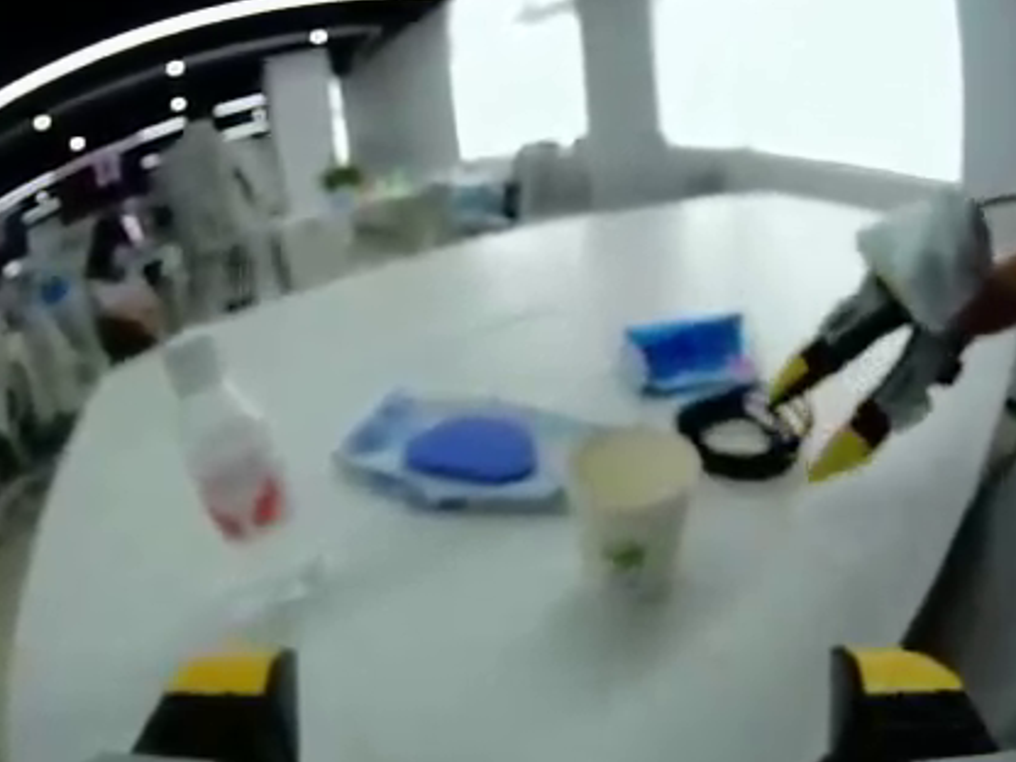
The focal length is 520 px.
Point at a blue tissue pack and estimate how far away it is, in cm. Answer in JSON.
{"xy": [685, 355], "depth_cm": 50.8}
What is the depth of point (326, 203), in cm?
302.4
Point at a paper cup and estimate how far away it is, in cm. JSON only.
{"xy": [636, 475], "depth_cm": 26.3}
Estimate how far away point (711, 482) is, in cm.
36.8
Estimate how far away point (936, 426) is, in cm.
39.5
